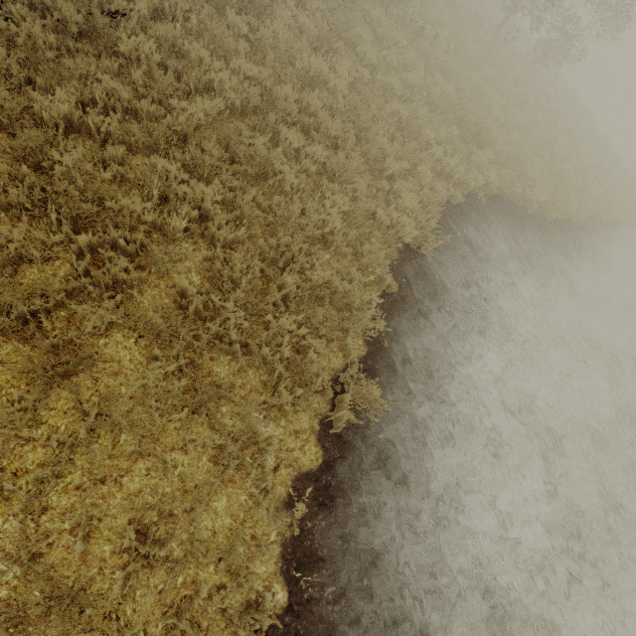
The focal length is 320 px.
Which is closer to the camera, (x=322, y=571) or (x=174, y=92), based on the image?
(x=322, y=571)

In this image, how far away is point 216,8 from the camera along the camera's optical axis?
7.09 metres

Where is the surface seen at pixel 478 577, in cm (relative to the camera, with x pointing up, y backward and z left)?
(-378, -462, -233)

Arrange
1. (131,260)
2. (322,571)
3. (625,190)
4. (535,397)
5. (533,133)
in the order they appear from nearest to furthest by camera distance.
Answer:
1. (322,571)
2. (131,260)
3. (535,397)
4. (533,133)
5. (625,190)

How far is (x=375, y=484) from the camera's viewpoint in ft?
14.4

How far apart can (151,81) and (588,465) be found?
11298 millimetres

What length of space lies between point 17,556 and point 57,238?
9.49 ft

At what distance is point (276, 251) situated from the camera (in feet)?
16.3

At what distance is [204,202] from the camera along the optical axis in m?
4.55

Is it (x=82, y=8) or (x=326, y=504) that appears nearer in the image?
(x=326, y=504)

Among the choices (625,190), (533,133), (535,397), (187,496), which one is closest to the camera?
(187,496)

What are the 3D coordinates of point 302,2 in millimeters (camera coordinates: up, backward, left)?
(8868, -8938, 433)

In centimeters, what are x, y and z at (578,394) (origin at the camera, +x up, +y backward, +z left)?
(-193, -807, -662)

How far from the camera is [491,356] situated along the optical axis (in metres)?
6.94

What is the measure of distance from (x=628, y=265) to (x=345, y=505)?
18173 millimetres

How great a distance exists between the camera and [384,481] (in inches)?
176

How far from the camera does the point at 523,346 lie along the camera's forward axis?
774 cm

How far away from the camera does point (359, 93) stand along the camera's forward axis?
26.6ft

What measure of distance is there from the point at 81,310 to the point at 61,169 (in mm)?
1620

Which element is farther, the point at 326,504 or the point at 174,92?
the point at 174,92

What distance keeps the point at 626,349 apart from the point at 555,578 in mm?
8969

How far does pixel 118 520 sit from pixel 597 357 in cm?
1203

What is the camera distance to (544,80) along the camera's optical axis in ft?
74.3
